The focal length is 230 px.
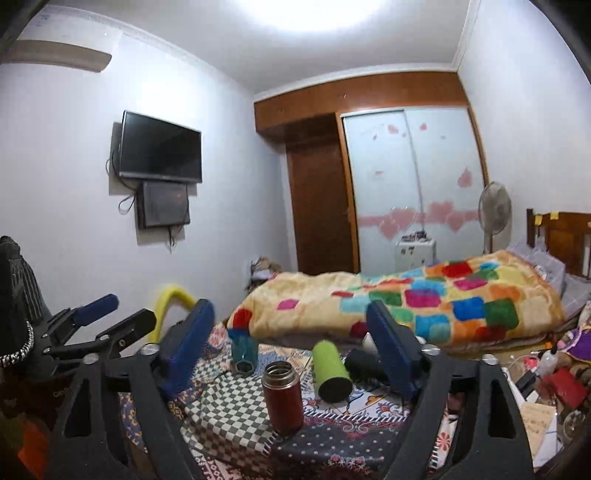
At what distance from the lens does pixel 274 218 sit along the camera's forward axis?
292.2 cm

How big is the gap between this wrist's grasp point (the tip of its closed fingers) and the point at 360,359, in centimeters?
37.4

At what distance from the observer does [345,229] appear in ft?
9.694

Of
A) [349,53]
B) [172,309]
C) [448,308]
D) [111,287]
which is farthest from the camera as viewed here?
[349,53]

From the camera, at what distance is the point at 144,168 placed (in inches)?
45.31

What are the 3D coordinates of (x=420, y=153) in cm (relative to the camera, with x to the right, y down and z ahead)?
(133.3, -91.9, 190.2)

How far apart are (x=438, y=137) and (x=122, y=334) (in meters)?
2.612

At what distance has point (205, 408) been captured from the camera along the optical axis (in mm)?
339

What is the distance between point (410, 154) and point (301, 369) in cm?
224.9

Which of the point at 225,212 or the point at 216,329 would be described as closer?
the point at 216,329

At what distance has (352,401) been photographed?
34.8 centimetres

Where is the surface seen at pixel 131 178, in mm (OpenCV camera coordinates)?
(-958, -401, 1110)

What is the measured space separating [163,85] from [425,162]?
247.4 centimetres

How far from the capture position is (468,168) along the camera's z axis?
1696mm

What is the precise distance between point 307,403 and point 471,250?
7.624 feet

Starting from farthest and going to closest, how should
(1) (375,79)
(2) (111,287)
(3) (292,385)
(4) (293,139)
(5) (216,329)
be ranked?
(4) (293,139)
(1) (375,79)
(2) (111,287)
(5) (216,329)
(3) (292,385)

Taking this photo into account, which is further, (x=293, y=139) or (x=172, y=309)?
(x=293, y=139)

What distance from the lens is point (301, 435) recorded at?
277 millimetres

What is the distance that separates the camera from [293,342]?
834mm

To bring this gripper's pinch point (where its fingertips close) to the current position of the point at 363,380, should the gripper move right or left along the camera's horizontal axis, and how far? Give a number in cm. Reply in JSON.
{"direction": "right", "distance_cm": 15.9}

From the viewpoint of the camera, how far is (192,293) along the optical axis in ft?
5.199

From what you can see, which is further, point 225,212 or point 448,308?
point 225,212

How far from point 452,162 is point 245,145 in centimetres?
224.1

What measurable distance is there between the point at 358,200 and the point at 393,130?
866 mm

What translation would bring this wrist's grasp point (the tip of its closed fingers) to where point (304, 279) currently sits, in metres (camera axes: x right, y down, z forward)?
(0.078, 0.143, 1.032)

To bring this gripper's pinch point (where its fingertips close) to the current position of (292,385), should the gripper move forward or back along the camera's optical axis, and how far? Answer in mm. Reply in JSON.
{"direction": "forward", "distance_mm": 160}

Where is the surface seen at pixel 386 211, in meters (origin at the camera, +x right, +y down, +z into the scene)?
(0.990, -0.334, 2.161)
